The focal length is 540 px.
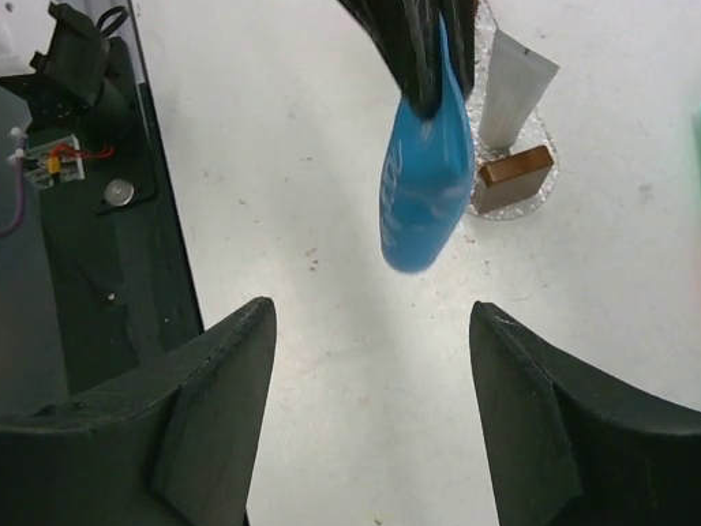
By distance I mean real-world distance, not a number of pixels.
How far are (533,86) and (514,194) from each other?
0.444 feet

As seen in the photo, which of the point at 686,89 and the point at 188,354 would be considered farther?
the point at 686,89

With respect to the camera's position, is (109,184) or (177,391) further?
(109,184)

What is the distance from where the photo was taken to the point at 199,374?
0.305 feet

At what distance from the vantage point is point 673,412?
72mm

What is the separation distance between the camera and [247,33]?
0.59 m

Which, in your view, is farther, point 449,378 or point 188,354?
point 449,378

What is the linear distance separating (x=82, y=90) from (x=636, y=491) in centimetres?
51.6

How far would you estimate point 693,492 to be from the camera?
4.9 cm

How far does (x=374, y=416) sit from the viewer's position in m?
0.48

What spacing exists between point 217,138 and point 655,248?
1.459ft

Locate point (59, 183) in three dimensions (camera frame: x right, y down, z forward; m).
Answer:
(-0.302, -0.083, 0.570)

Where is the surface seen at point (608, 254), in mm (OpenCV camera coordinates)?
(240, -8, 484)

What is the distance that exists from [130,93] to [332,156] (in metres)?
0.23

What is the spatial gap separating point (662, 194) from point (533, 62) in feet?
0.79

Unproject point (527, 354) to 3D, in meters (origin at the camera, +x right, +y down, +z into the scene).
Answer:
(0.033, 0.017, 0.100)

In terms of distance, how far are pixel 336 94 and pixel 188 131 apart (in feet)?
0.52

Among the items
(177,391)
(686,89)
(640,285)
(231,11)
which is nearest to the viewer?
(177,391)

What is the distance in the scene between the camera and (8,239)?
0.57 m

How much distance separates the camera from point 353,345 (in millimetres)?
496

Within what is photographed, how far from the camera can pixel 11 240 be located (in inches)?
22.25

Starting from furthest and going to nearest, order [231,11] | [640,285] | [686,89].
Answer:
[231,11] → [686,89] → [640,285]

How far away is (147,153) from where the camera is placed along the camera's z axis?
56.1cm
